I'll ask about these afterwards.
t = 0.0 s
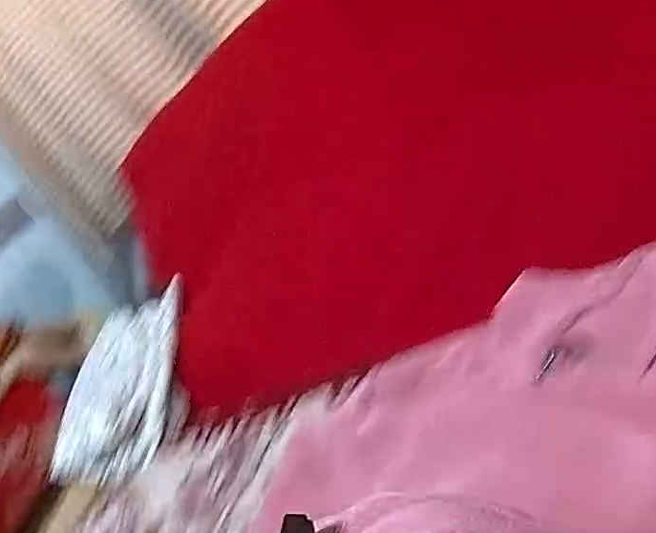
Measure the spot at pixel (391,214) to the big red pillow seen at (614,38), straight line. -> 31.9 cm
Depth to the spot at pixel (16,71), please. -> 131.8 cm
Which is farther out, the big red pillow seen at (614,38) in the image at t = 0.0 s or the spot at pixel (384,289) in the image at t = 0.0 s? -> The spot at pixel (384,289) in the image at t = 0.0 s
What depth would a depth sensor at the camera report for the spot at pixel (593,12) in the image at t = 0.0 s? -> 47.8 cm
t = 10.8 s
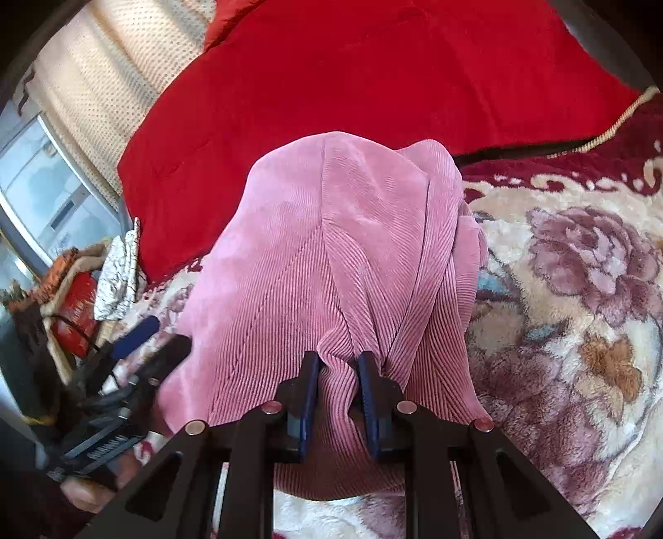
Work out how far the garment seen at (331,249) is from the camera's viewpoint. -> 13.3 cm
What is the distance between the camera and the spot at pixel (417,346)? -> 11.3 cm
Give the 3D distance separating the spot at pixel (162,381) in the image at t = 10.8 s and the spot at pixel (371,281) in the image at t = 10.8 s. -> 13.7 cm
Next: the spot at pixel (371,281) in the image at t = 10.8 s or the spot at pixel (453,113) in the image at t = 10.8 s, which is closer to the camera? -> The spot at pixel (371,281) in the image at t = 10.8 s
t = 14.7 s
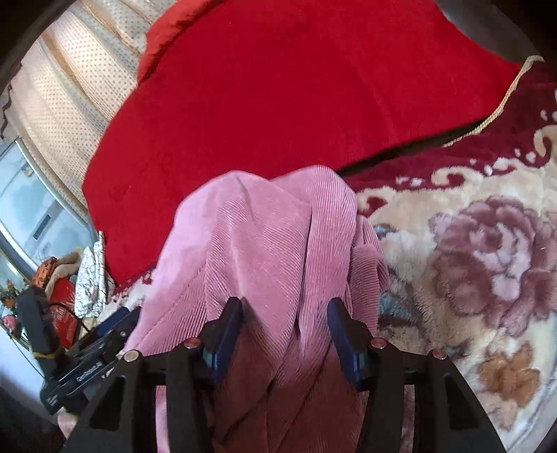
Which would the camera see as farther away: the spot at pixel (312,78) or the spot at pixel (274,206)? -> The spot at pixel (312,78)
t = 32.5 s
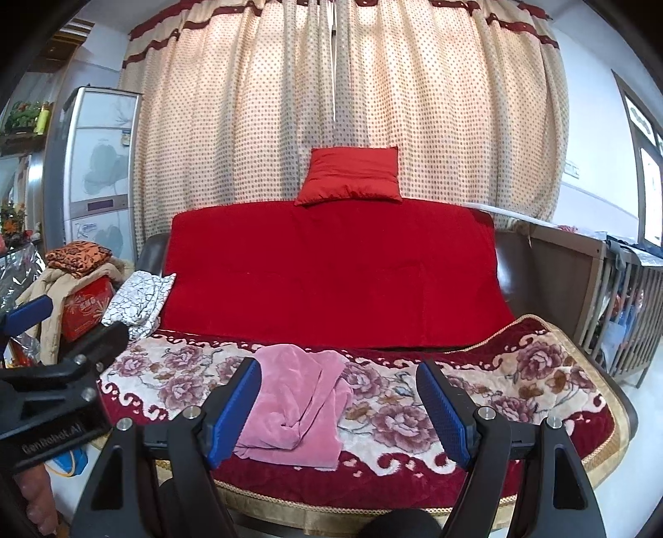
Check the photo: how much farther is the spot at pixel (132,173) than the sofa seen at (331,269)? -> 16.0 cm
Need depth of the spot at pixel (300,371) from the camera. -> 48.2 cm
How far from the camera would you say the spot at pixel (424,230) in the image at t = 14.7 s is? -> 15.0 cm
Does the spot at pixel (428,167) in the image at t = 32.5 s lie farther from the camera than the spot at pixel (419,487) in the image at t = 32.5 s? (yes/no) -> Yes
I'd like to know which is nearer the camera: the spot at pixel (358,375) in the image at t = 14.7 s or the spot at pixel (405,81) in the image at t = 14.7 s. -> The spot at pixel (358,375) in the image at t = 14.7 s
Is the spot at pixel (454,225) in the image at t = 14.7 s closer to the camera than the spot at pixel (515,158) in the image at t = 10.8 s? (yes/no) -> Yes
